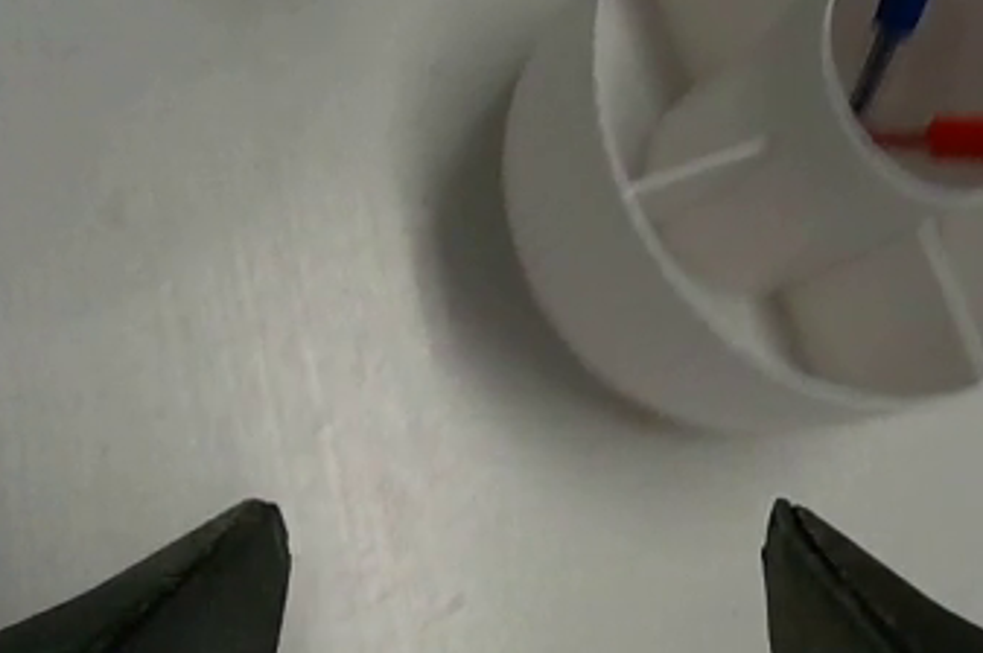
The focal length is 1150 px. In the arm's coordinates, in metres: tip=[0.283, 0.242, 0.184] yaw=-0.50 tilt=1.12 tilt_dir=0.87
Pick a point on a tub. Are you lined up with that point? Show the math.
Tub: at (599, 275)
Going straight down, the gripper lands at: (306, 580)
Gap right in the image ≈ 0.055 m
Gap up in the image ≈ 0.072 m
Image right, in the arm's axes = (cos(yaw), sin(yaw)) = (cos(-0.50), sin(-0.50)) = (0.878, -0.479)
Image up, in the arm's axes = (-sin(yaw), cos(yaw)) = (0.479, 0.878)
Move = gap right × image right + gap up × image up = 0.055 × (0.878, -0.479) + 0.072 × (0.479, 0.878) = (0.083, 0.037) m
Goal = tip + move = (0.283, 0.242) + (0.083, 0.037) = (0.366, 0.279) m
Distance to move = √(0.083² + 0.037²) = 0.091 m
Lined up (within 0.02 m)? 0.091 ≥ 0.02, so no
